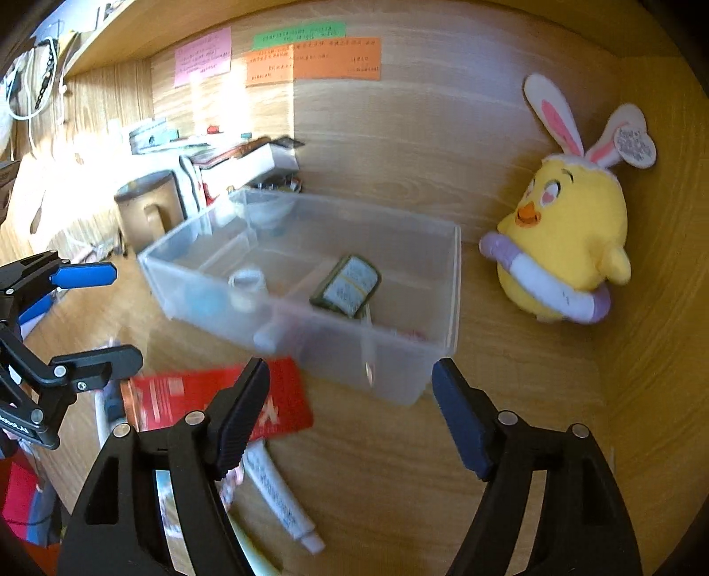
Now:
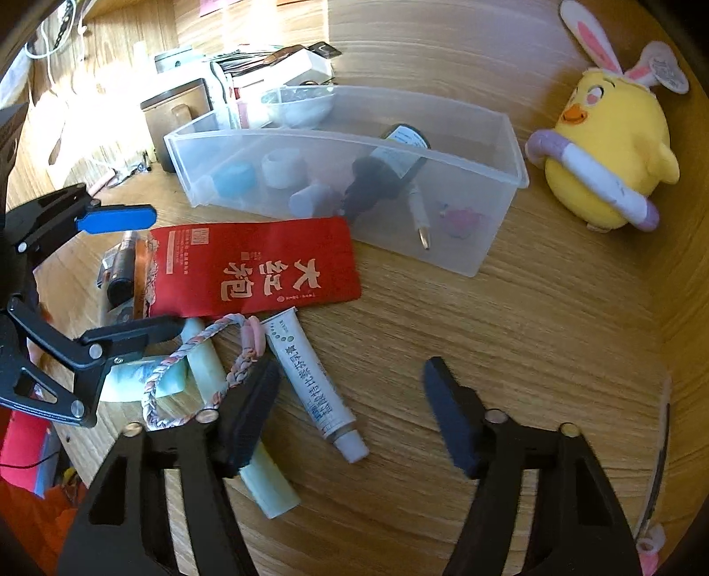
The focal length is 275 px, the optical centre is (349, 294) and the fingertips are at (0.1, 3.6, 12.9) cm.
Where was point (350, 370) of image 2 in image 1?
[310, 489]
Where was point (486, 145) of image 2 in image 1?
[435, 267]
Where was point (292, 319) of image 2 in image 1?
[262, 451]
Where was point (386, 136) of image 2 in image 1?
[339, 270]
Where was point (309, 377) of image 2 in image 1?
[279, 499]
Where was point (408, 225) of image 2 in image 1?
[357, 359]
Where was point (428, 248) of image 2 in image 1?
[373, 382]
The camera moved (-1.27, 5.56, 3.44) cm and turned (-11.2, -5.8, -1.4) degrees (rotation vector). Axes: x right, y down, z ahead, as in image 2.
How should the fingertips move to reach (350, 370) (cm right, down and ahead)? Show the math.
Same point in image 1: (310, 489)
Lens distortion: too large to triangulate
Depth by eye: about 12.8 cm
Right of the camera = (x - centre x) * depth / focal length = (350 - 349) * 12.8 / 275 = 0.0 cm
Down from the camera = (y - centre y) * depth / focal length = (370 - 294) * 12.8 / 275 = 3.5 cm
Offset = (right, down, depth) - fingertips = (0.0, 3.5, 12.8) - (0.1, 3.6, 12.9) = (-0.1, -0.1, -0.1) cm
Between the fingers? yes
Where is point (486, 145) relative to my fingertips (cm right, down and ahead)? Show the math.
Same point in image 1: (435, 267)
Lens distortion: too large to triangulate
Depth by eye: about 21.2 cm
Right of the camera: about 13.3 cm
Down from the camera: about -14.4 cm
Offset = (right, down, depth) - fingertips = (13.3, -14.4, 21.2) - (0.1, 3.6, 12.9) = (13.2, -18.0, 8.3) cm
Between the fingers? no
